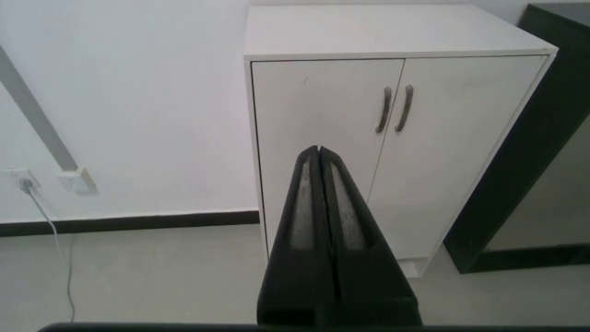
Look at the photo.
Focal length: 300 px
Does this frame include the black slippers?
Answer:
No.
Work out how far the point at [14, 97] is from the camera's viewpoint. (Unit: inches) Round it. Just the number.
Answer:
27
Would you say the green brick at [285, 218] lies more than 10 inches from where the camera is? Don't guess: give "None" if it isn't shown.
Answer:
None
What's the distance from my viewpoint to the point at [15, 206] in inches? Round it. Just the number.
Answer:
38
